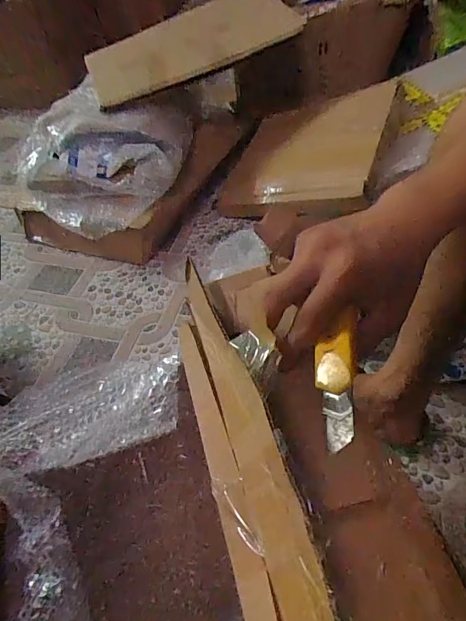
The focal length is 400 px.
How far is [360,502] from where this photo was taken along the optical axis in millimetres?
255

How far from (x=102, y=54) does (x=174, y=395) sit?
4.294 ft

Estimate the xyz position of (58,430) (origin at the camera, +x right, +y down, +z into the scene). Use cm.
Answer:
(-16.4, 11.2, 37.0)

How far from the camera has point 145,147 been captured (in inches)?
34.89

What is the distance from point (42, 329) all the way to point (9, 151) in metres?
0.890

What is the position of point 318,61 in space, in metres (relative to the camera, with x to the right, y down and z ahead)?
(0.224, -0.655, 1.039)

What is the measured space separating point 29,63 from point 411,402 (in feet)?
5.948

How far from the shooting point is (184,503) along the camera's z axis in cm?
48.2

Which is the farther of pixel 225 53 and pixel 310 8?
pixel 225 53

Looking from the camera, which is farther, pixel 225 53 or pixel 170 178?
pixel 225 53

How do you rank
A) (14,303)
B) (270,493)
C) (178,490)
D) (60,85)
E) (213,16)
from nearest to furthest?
(270,493)
(178,490)
(14,303)
(213,16)
(60,85)

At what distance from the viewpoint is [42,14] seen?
4.730 feet

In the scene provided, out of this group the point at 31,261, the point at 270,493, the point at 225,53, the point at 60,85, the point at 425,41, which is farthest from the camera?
the point at 60,85

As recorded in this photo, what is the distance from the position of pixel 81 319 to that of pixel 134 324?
11.9 centimetres

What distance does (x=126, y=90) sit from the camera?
1.384m

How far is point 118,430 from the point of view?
1.164ft

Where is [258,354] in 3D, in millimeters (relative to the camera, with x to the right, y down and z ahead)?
(15, 26, 231)

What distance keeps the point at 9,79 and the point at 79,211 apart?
109.1cm

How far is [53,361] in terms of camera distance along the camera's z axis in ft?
2.579

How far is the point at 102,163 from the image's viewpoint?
892 mm

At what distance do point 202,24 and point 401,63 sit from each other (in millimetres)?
628

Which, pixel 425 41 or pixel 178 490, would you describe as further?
pixel 425 41

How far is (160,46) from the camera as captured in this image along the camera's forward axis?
4.145ft
